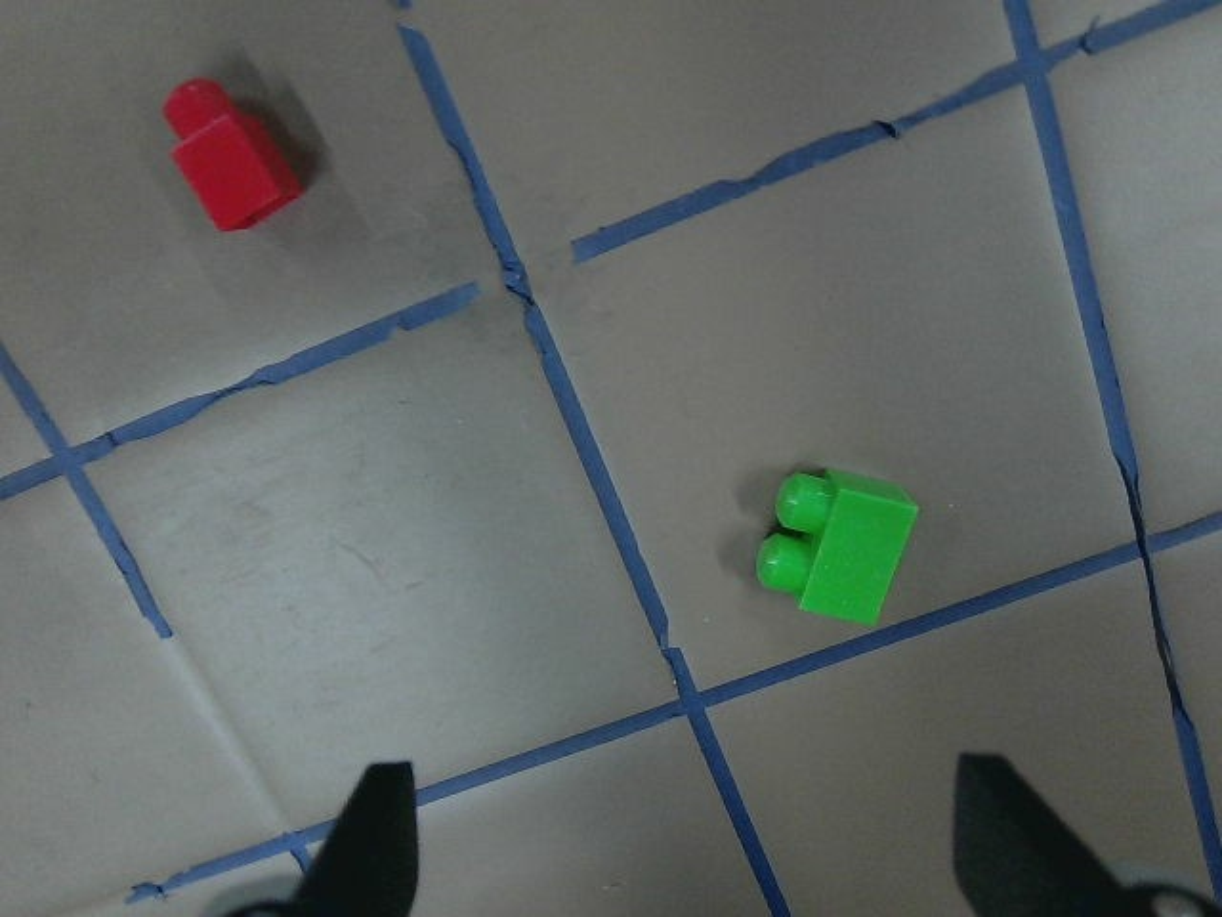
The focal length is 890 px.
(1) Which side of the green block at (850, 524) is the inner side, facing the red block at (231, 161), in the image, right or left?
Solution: left
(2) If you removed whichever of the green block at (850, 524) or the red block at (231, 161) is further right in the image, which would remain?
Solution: the red block
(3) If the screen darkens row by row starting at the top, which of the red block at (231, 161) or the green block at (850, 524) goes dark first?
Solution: the red block
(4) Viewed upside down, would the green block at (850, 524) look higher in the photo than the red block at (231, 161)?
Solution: yes
